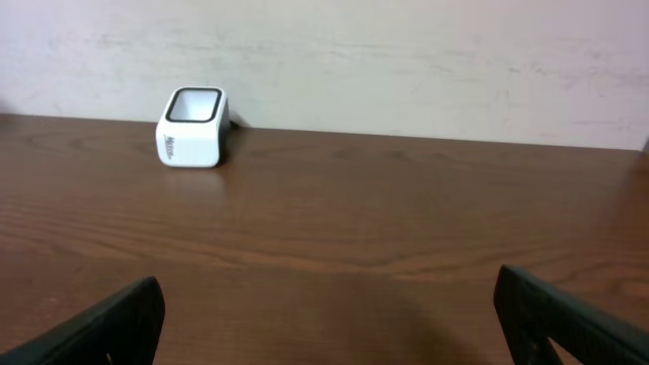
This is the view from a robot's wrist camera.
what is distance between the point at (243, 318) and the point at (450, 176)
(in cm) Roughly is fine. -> 36 cm
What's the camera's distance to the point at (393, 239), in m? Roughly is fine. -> 0.36 m
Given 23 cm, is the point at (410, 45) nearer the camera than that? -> no
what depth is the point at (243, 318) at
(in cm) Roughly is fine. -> 27 cm
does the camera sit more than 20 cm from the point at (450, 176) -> yes
